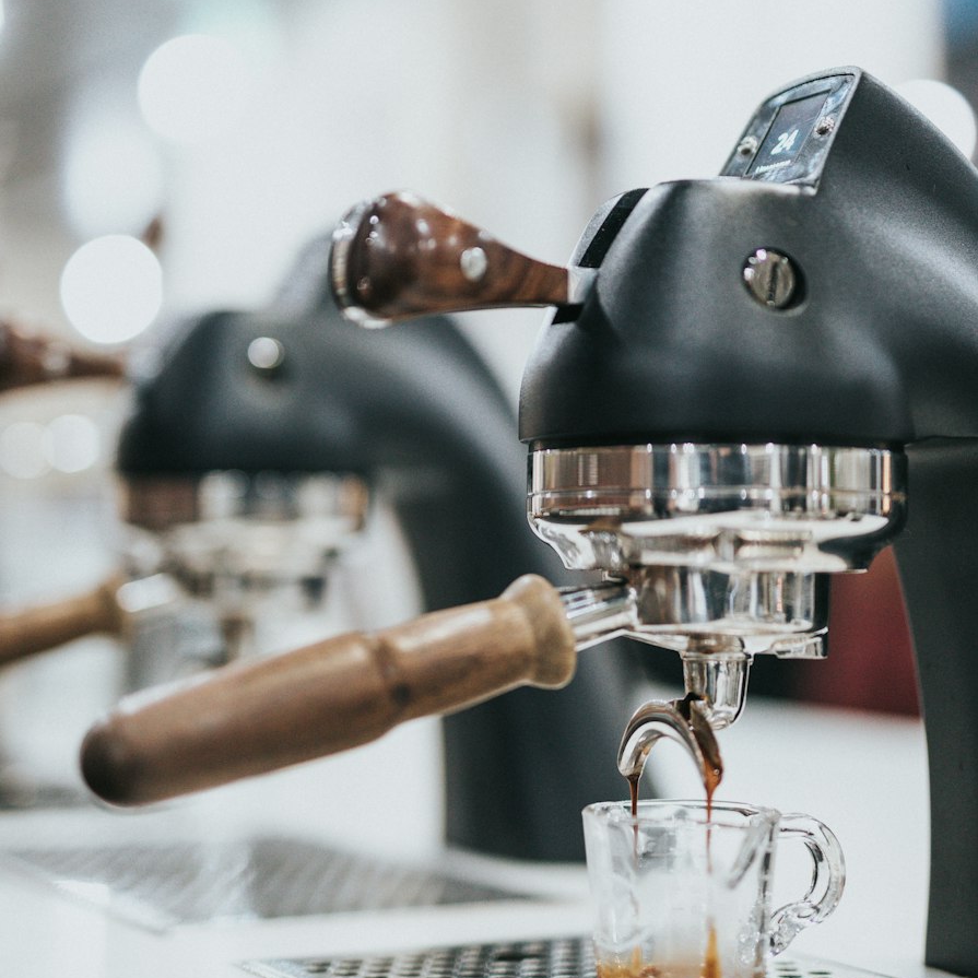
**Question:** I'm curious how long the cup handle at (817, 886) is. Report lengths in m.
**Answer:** 0.040 m.

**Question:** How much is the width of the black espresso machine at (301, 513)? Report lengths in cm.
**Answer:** 19.8 cm.

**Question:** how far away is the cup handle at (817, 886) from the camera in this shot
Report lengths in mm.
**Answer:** 824 mm.

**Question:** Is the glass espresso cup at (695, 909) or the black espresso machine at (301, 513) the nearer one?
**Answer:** The glass espresso cup.

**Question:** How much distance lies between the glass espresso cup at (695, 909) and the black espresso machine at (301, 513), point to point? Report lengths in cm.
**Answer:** 40.8 cm.

